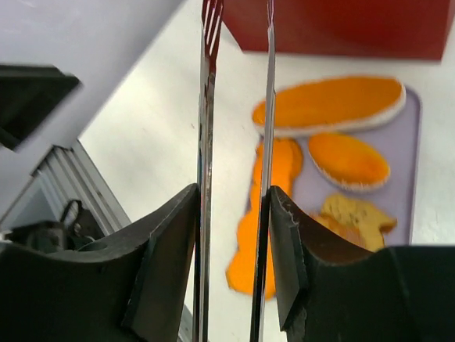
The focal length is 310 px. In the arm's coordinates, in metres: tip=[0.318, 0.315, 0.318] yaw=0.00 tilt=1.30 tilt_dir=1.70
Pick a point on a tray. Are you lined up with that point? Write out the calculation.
Tray: at (396, 138)
Where the gripper would land, going straight down: (339, 248)
Offset right in the image ≈ 0.089 m
Offset up in the image ≈ 0.134 m
Image right, in the arm's axes = (cos(yaw), sin(yaw)) = (cos(0.00), sin(0.00)) = (1.000, 0.000)
Image up, in the arm's axes = (-sin(yaw), cos(yaw)) = (0.000, 1.000)
Move = offset right · image right + offset up · image up = 0.089 · (1.000, 0.000) + 0.134 · (0.000, 1.000) = (0.089, 0.134) m
New position = tip + move = (0.318, 0.315) + (0.089, 0.134) = (0.407, 0.449) m
Distance to move = √(0.089² + 0.134²) = 0.161 m
Lined up (within 0.02 m)? 0.161 ≥ 0.02, so no
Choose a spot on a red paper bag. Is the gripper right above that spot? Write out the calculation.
Red paper bag: at (354, 11)
Where the gripper would land, going straight down: (339, 248)
Offset right in the image ≈ 0.065 m
Offset up in the image ≈ 0.259 m
Image right, in the arm's axes = (cos(yaw), sin(yaw)) = (cos(0.00), sin(0.00)) = (1.000, 0.000)
Image up, in the arm's axes = (-sin(yaw), cos(yaw)) = (0.000, 1.000)
Move = offset right · image right + offset up · image up = 0.065 · (1.000, 0.000) + 0.259 · (0.000, 1.000) = (0.065, 0.259) m
New position = tip + move = (0.318, 0.315) + (0.065, 0.259) = (0.383, 0.574) m
Distance to move = √(0.065² + 0.259²) = 0.267 m
Lined up (within 0.02 m)? 0.267 ≥ 0.02, so no
